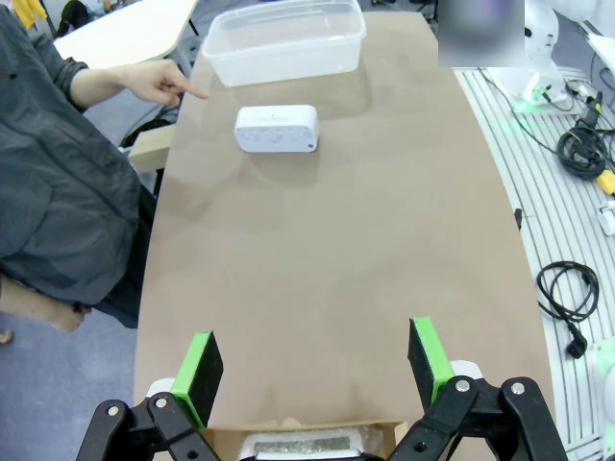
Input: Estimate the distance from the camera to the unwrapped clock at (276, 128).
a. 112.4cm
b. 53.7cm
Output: b
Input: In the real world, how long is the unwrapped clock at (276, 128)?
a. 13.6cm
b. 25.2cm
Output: a
